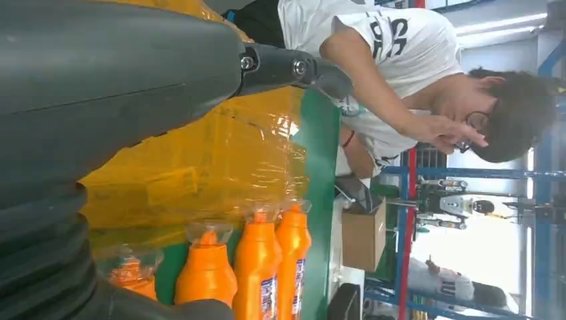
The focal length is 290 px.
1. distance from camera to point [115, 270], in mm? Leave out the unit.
275
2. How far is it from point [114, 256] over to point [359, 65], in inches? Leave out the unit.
25.2
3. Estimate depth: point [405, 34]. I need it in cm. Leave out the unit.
74.4
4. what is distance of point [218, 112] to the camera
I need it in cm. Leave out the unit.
42.7
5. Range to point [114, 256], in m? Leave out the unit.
0.281
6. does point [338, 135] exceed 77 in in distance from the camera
Nope.
